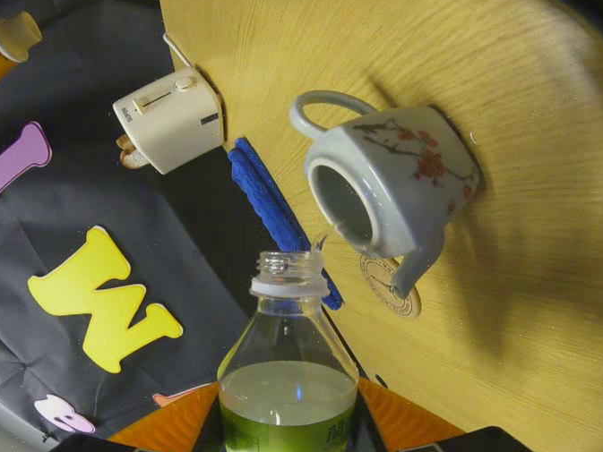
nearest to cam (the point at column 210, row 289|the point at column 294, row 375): The point at column 294, row 375
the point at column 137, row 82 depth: 18.6 inches
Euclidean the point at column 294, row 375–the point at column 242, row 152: 15.4 inches
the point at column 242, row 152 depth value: 16.5 inches
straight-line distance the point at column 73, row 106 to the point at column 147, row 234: 15.6 inches
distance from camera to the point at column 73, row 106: 17.1 inches
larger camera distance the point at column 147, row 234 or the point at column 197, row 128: The point at column 147, row 234
